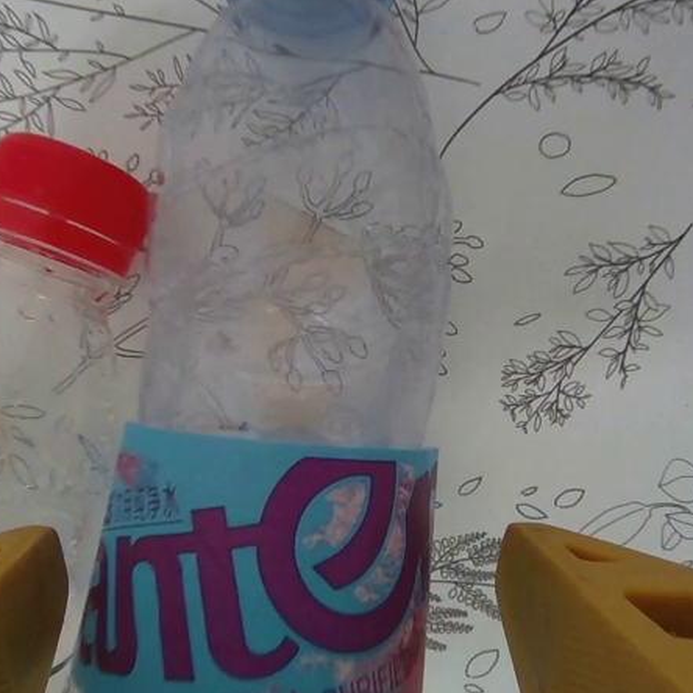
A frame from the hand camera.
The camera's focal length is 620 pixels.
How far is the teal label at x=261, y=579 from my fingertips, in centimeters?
The gap is 2.8 centimeters.

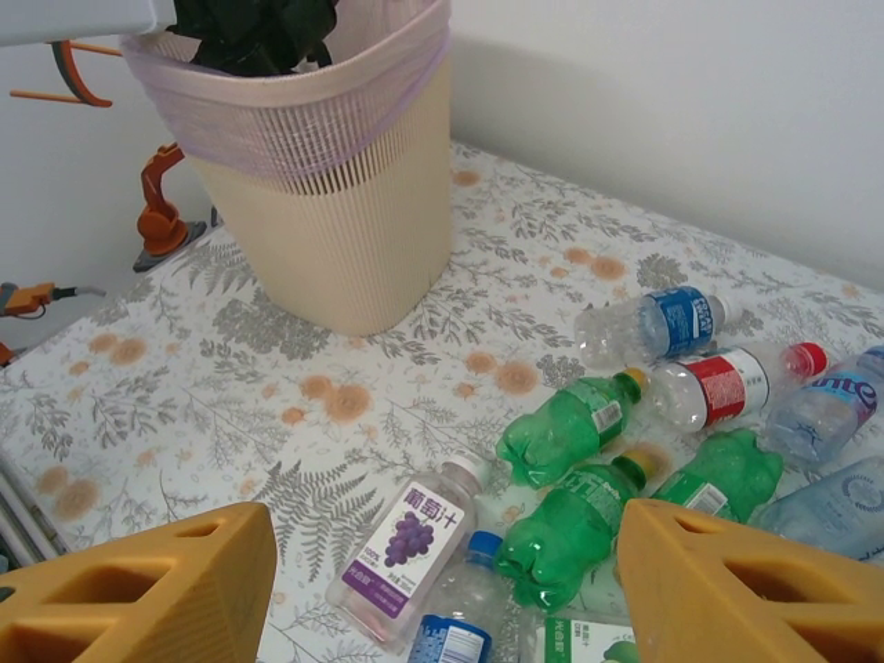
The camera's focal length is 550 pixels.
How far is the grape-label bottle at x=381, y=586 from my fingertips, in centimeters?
The gap is 33.9 centimeters.

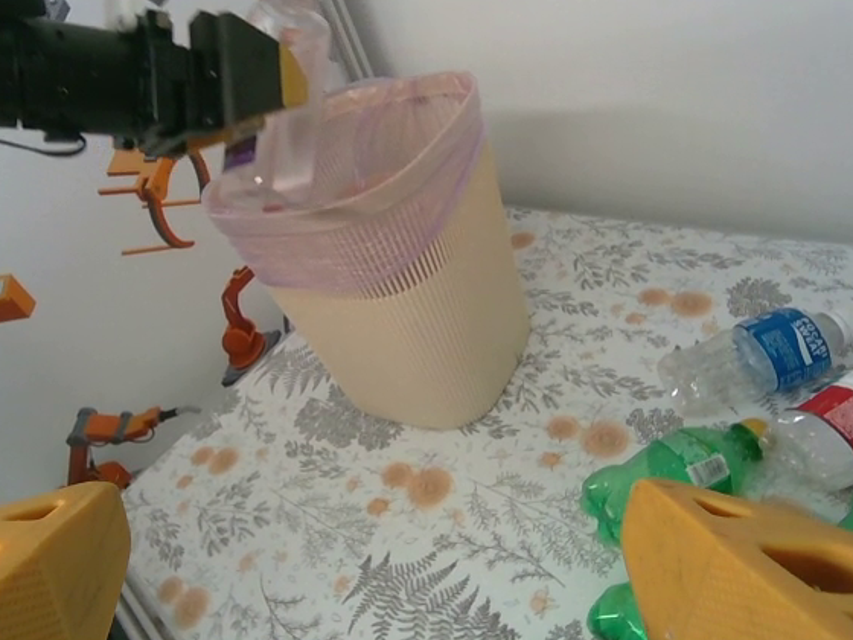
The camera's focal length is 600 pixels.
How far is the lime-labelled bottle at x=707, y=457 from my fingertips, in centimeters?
The gap is 44.2 centimeters.

